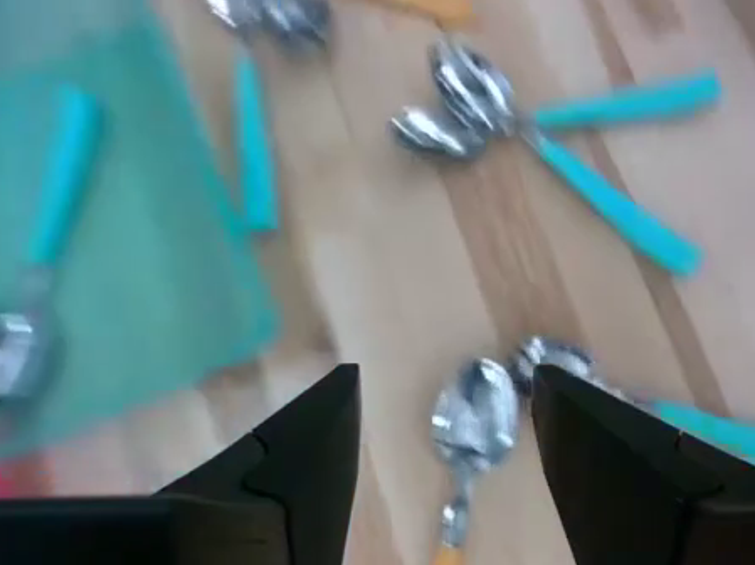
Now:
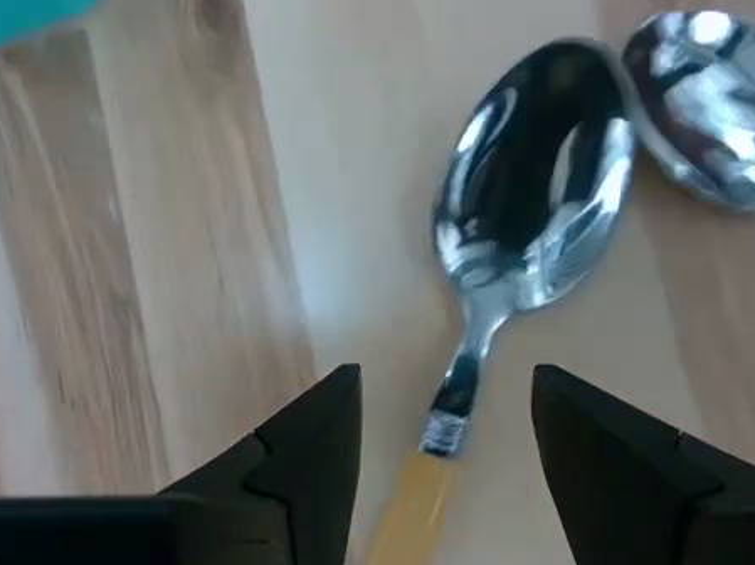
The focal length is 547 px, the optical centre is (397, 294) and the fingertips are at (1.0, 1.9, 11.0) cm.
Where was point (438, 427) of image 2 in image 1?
[450, 531]
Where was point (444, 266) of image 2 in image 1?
[442, 454]
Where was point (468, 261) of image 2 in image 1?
[453, 451]
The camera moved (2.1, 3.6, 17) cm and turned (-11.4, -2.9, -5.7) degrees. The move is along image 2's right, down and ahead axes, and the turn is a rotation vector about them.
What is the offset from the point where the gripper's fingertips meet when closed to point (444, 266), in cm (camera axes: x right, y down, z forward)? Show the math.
Match in image 1: (442, 454)
Lens distortion: small
Corrected for the turn = (442, 454) rotated by (11.4, 2.9, 5.7) degrees = (458, 346)
Shift in y = 346 − 266 = 80 px
Pixels from centre = 346 − 294 = 52 px
Depth = (focal length × move down − pixels from centre × move ahead) / shift = (547 × 3.6 − 52 × 17) / 80 = (1969.2 − 884) / 80 = 1085.2 / 80 = 13.6 cm
Right of the camera = (x − centre x) × depth / focal length = (444 − 397) × 13.6 / 547 = 1.2 cm
Down from the camera = (y − centre y) × depth / focal length = (266 − 294) × 13.6 / 547 = -0.7 cm
Offset = (right, down, depth) − fingertips = (1.2, -0.7, 13.6) − (1.0, 1.9, 11.0) = (0.2, -2.6, 2.6) cm
If I closed now, would that point be between the fingertips? no
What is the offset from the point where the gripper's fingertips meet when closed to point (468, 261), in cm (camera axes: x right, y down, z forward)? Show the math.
Match in image 1: (453, 451)
Lens distortion: small
Corrected for the turn = (453, 451) rotated by (11.4, 2.9, 5.7) degrees = (468, 345)
Shift in y = 345 − 261 = 84 px
Pixels from centre = 345 − 294 = 51 px
Depth = (focal length × move down − pixels from centre × move ahead) / shift = (547 × 3.6 − 51 × 17) / 84 = (1969.2 − 867) / 84 = 1102.2 / 84 = 13.1 cm
Right of the camera = (x − centre x) × depth / focal length = (468 − 397) × 13.1 / 547 = 1.7 cm
Down from the camera = (y − centre y) × depth / focal length = (261 − 294) × 13.1 / 547 = -0.8 cm
Offset = (right, down, depth) − fingertips = (1.7, -0.8, 13.1) − (1.0, 1.9, 11.0) = (0.7, -2.7, 2.1) cm
If I closed now, would that point be between the fingertips? no
